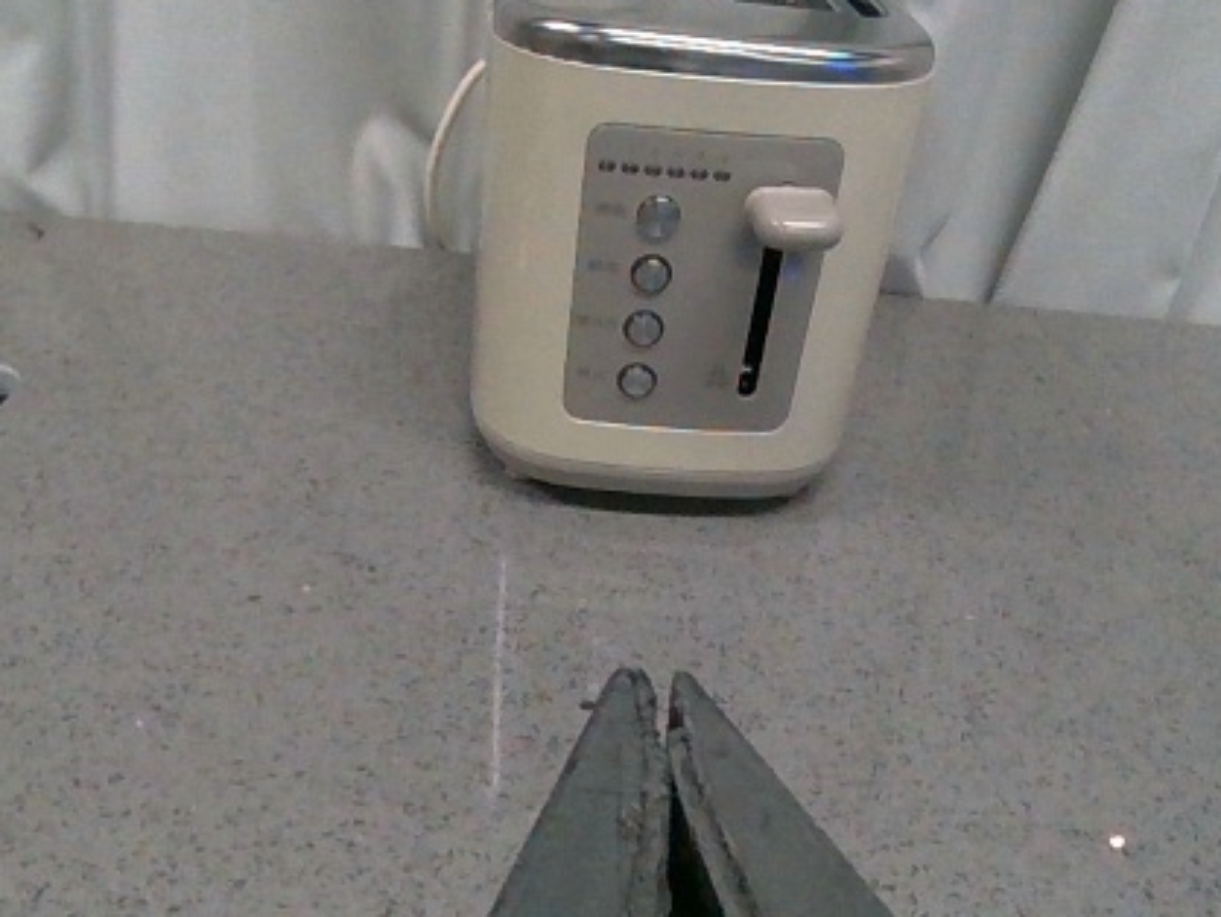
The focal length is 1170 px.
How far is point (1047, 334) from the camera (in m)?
0.662
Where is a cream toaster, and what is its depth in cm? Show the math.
Pixel: (708, 97)
Endpoints: (482, 198), (890, 225)
Size in the image = √((890 - 482)² + (225 - 198)²) = 409 px
Physical size ≈ 14.4 cm
Depth = focal length × physical size / size in the image = 1170 × 14.4 / 409 = 41.2 cm
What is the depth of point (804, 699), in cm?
38.9
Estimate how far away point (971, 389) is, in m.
0.596
